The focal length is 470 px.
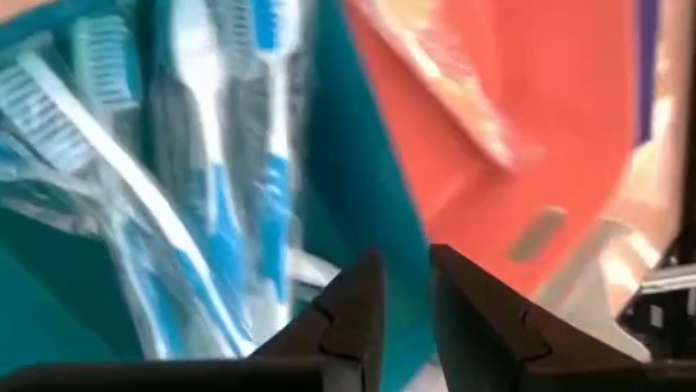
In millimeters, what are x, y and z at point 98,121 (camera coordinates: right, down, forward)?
(-76, -23, 143)

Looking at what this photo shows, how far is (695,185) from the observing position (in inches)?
22.43

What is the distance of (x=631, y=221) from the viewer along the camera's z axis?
49.7cm

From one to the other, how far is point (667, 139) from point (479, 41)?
36.7cm

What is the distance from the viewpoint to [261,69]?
130mm

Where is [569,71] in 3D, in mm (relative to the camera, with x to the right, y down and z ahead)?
(123, -69, 252)

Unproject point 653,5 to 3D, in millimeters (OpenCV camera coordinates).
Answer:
(266, -166, 390)

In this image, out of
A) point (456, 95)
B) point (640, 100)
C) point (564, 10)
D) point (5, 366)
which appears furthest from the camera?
point (640, 100)

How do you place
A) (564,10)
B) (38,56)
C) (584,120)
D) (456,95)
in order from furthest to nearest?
(584,120) > (564,10) > (456,95) > (38,56)

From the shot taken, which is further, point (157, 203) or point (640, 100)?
point (640, 100)

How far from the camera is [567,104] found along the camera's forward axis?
10.46 inches

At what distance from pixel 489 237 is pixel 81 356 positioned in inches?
7.77

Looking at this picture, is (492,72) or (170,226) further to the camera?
(492,72)

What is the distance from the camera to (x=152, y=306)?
0.515 ft

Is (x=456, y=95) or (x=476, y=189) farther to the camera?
(x=476, y=189)

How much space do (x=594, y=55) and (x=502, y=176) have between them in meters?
0.09

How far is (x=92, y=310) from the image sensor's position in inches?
6.92

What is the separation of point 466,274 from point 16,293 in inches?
5.98

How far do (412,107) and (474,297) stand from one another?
177mm

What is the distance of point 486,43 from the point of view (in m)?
0.26

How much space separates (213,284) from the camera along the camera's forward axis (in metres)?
0.15

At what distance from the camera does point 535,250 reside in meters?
0.24

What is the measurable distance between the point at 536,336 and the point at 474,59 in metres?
0.22
